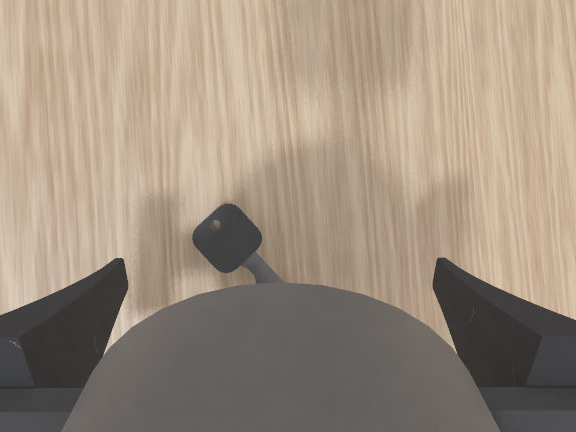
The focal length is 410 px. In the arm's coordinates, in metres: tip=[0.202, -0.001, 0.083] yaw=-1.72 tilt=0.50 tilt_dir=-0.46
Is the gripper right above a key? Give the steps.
Key: at (233, 243)
Where the gripper would land: (267, 260)
Error right in the picture ≈ -0.013 m
Error up in the picture ≈ 0.007 m
Picture right, in the arm's axes = (cos(yaw), sin(yaw)) = (cos(-1.72), sin(-1.72)) = (-0.149, -0.989)
Picture up, in the arm's axes = (-sin(yaw), cos(yaw)) = (0.989, -0.149)
Move = error right × picture right + error up × picture up = -0.013 × (-0.149, -0.989) + 0.007 × (0.989, -0.149) = (0.009, 0.012) m
Goal = tip + move = (0.202, -0.001) + (0.009, 0.012) = (0.211, 0.011) m
Distance to move = √(0.009² + 0.012²) = 0.015 m
Lined up (within 0.02 m)? 0.015 < 0.02, so yes
